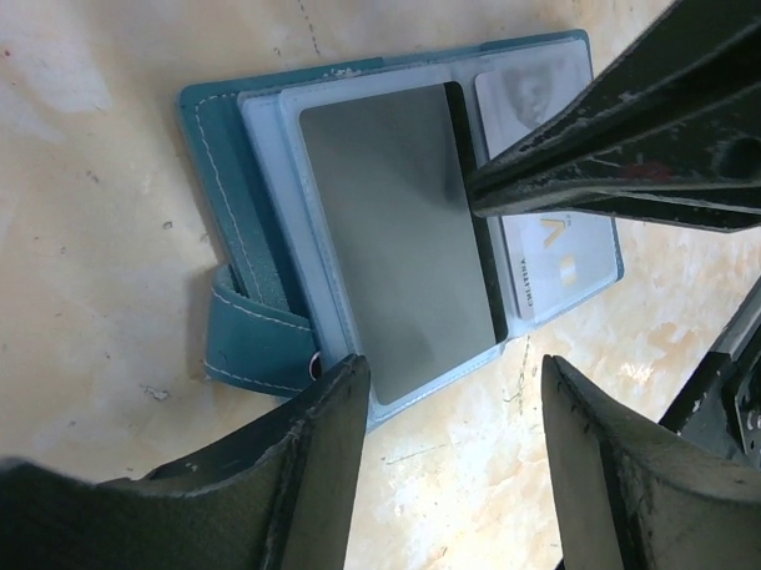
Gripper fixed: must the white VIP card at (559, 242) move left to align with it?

Yes.

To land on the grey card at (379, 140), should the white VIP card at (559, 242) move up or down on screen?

Up.

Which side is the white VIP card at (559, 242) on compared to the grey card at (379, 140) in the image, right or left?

Right.

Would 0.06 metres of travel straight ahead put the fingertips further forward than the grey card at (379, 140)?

Yes.

